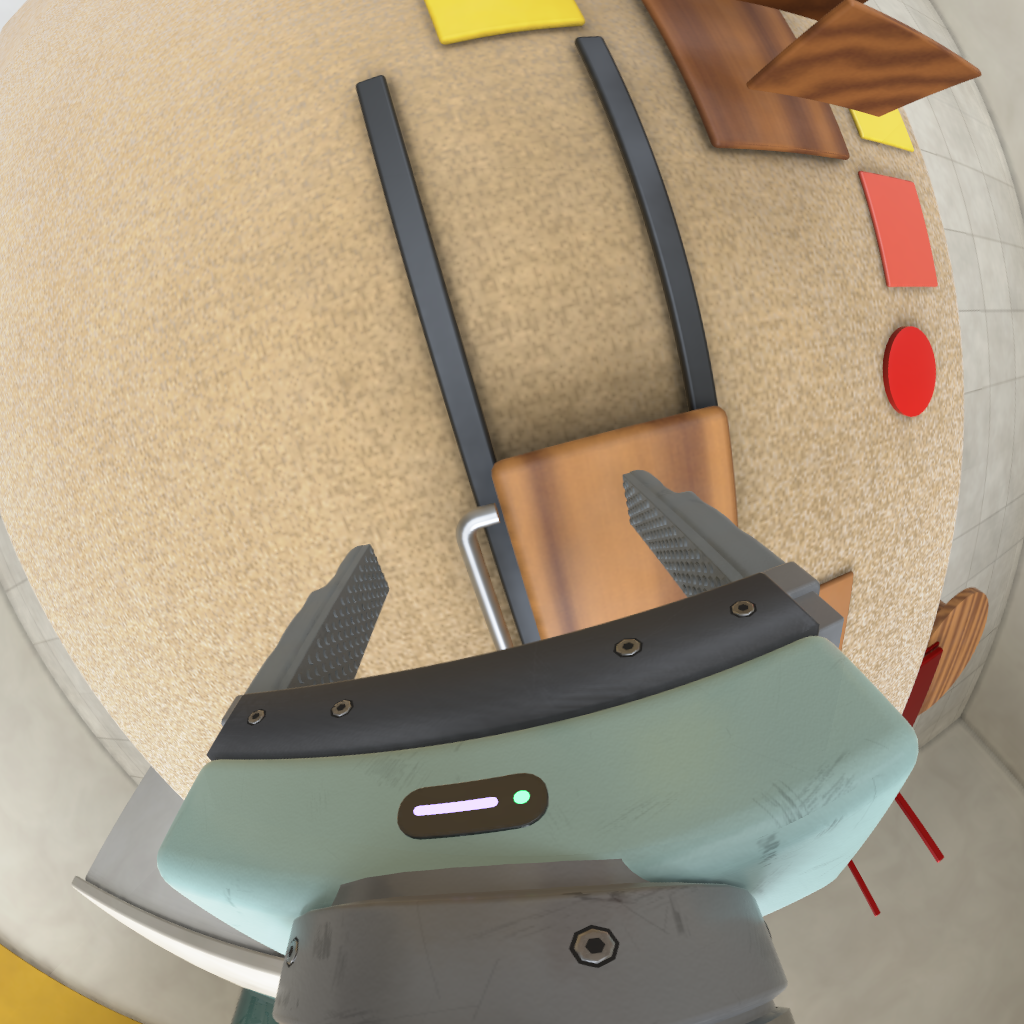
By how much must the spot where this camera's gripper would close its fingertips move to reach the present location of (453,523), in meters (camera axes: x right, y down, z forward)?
(-0.029, -0.003, 0.067)

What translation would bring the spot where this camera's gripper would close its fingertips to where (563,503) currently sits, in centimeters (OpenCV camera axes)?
(3.1, -1.4, 3.3)

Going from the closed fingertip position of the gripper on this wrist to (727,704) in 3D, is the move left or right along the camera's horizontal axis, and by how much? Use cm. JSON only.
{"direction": "right", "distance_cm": 3.2}

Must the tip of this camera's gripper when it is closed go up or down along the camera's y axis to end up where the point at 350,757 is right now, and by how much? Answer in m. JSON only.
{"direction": "down", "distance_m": 0.028}

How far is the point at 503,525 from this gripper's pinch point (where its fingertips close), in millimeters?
58

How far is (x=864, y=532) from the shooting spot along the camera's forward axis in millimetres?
269

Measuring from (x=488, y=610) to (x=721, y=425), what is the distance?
155 mm

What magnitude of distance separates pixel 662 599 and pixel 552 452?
10.9 centimetres

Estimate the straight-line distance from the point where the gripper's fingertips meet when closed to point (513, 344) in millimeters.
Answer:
104

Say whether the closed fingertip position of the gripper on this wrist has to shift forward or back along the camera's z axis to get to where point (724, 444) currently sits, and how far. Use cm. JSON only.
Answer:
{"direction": "forward", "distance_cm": 2.6}

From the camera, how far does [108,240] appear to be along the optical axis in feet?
0.559

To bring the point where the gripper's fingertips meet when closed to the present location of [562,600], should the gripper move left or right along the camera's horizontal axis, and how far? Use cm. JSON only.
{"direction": "right", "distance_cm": 3.3}

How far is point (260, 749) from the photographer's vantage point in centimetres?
6.1

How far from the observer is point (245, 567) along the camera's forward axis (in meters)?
0.257

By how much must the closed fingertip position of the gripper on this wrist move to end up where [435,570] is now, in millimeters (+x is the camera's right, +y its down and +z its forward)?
(-42, 26, 77)

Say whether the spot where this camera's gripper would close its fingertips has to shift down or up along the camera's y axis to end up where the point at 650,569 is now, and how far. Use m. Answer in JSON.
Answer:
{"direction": "down", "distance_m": 0.022}

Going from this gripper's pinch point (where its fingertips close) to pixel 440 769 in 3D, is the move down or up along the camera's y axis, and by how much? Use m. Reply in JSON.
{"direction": "down", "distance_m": 0.025}

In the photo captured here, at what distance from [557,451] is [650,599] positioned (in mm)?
103

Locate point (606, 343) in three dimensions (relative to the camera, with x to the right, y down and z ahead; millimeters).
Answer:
(51, -91, 221)

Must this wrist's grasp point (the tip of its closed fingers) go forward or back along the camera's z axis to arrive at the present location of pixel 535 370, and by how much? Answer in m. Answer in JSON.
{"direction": "forward", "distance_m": 0.039}
